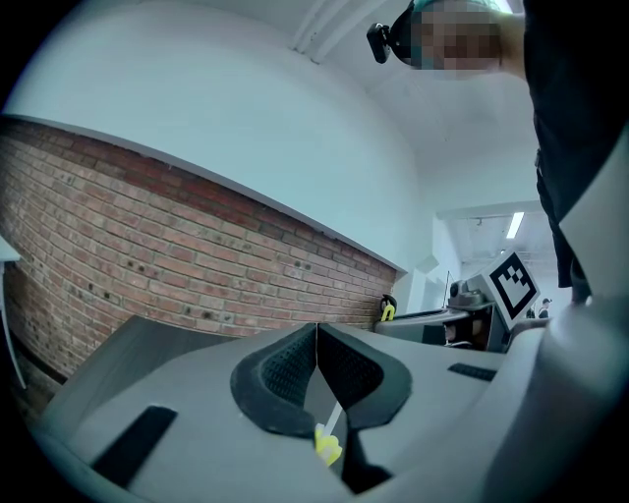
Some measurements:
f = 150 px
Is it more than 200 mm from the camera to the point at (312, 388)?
yes
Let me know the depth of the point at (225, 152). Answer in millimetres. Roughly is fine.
Its depth is about 490 mm.
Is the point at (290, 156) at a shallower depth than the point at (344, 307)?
yes
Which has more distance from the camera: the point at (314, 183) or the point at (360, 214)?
Farther: the point at (360, 214)
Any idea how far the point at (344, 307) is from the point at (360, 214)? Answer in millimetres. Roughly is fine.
Roughly 667 mm.
